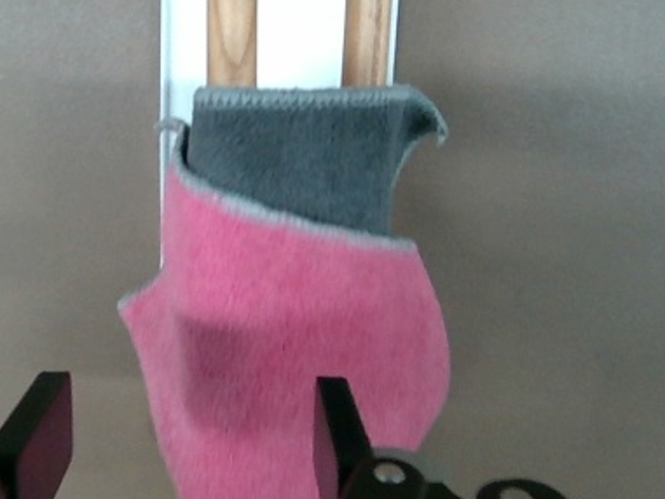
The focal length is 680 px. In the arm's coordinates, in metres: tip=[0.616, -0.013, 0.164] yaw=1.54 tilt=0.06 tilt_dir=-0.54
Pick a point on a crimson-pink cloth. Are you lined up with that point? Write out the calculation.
Crimson-pink cloth: pixel (266, 300)
Where the gripper would land: (202, 372)
Gap right in the image ≈ 0.019 m
Gap up in the image ≈ 0.022 m
Image right, in the arm's axes = (cos(yaw), sin(yaw)) = (cos(1.54), sin(1.54)) = (0.031, 1.000)
Image up, in the arm's axes = (-sin(yaw), cos(yaw)) = (-1.000, 0.031)
Move = gap right · image right + gap up · image up = 0.019 · (0.031, 1.000) + 0.022 · (-1.000, 0.031) = (-0.021, 0.020) m
New position = tip + move = (0.616, -0.013) + (-0.021, 0.020) = (0.595, 0.007) m
Length of the move = √((-0.021)² + 0.020²) = 0.029 m
Lined up (within 0.02 m)? 0.029 ≥ 0.02, so no
